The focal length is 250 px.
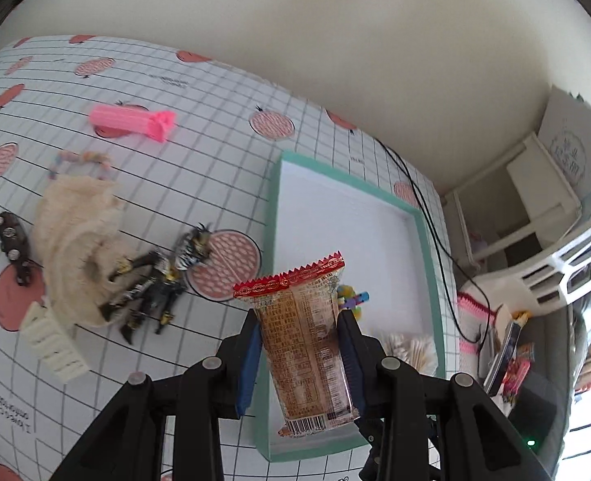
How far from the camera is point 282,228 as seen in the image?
0.251m

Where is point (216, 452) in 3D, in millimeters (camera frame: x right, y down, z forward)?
(-20, 53, 44)

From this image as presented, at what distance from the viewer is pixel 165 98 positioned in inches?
10.13

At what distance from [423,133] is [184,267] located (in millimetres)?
522

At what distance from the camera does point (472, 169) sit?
1.594ft

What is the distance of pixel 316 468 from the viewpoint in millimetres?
158

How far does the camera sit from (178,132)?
245 mm

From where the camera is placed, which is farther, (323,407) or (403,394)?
(323,407)

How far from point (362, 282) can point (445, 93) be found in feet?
1.355

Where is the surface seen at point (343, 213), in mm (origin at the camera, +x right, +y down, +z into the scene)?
(58, -34, 301)

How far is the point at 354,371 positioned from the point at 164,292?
0.447 feet

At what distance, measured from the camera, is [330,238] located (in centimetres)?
27.5

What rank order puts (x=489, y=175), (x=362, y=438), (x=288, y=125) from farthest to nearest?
1. (x=489, y=175)
2. (x=288, y=125)
3. (x=362, y=438)

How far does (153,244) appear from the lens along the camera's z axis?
187mm

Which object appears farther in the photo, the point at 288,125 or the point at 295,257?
the point at 288,125

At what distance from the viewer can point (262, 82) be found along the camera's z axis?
14.15 inches

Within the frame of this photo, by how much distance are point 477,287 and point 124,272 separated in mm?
480
